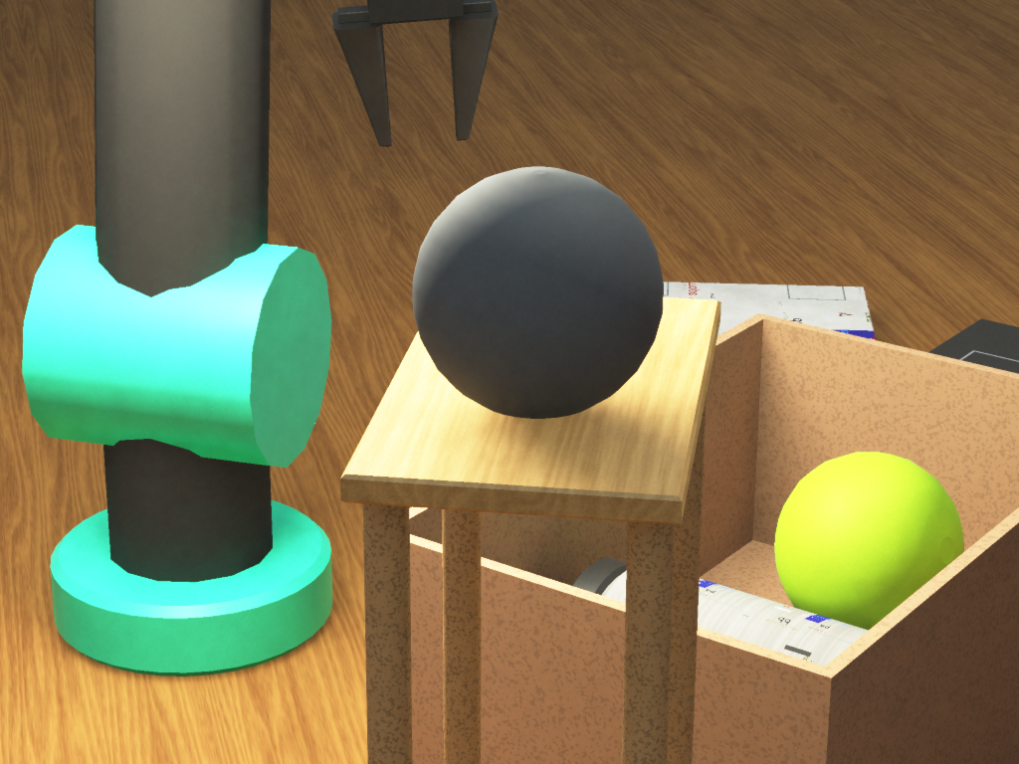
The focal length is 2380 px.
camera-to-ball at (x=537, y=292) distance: 59.7 cm
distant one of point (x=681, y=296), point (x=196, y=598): point (x=681, y=296)
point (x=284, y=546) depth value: 109.8 cm
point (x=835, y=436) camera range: 113.3 cm
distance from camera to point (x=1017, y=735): 98.1 cm
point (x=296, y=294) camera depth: 104.3 cm
